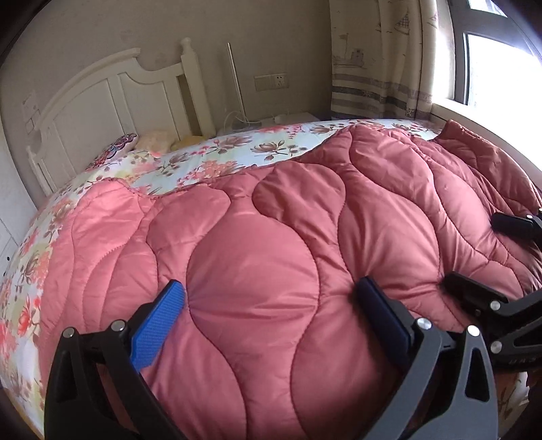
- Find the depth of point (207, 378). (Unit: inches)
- 3 in.
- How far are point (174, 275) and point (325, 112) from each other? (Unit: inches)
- 49 in.
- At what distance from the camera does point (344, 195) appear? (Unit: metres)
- 0.15 m.
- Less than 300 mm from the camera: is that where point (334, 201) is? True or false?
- True.
